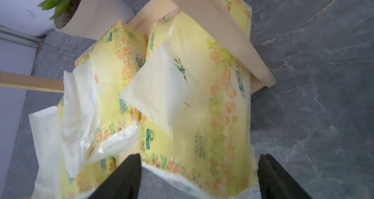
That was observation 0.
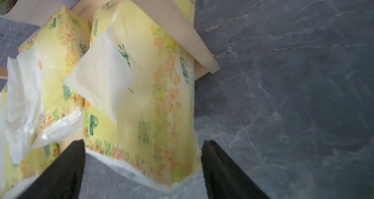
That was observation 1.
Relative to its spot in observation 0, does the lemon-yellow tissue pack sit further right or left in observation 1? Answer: left
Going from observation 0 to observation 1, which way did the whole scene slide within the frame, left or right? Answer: left
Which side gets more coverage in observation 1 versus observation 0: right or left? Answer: right
